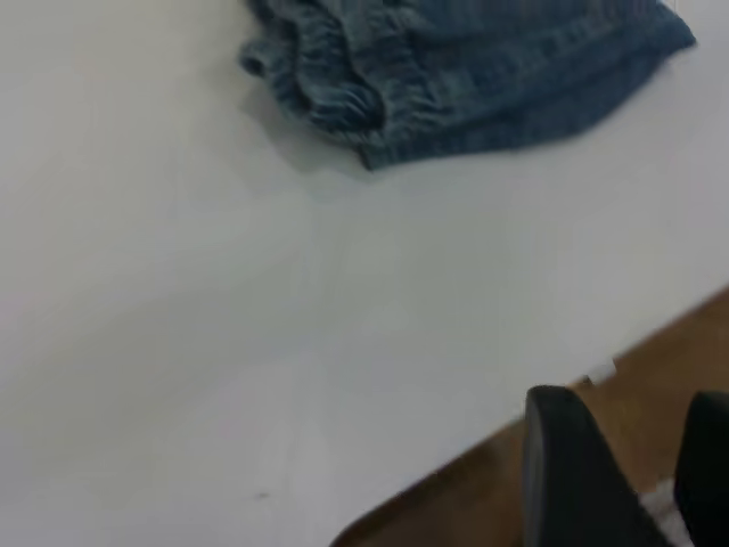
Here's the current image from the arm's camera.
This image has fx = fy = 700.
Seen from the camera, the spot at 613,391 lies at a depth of 0.427 m.
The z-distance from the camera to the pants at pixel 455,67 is 0.446 m.
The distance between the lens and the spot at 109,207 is 0.423 m.
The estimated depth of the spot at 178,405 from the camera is 0.388 m.
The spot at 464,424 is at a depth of 0.407 m.
